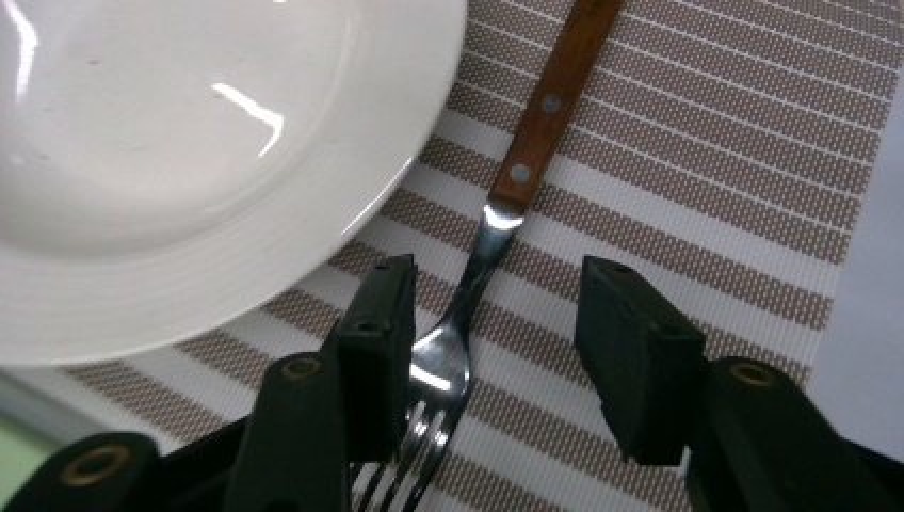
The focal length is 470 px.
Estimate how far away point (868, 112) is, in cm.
16.1
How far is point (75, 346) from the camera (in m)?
0.121
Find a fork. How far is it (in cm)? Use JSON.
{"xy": [440, 350], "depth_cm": 14.8}
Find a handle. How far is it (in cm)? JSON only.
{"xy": [557, 90], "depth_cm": 16.0}
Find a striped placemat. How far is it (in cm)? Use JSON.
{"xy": [706, 176], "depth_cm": 15.9}
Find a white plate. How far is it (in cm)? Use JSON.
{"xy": [218, 122], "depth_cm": 16.6}
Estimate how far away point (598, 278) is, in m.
0.093
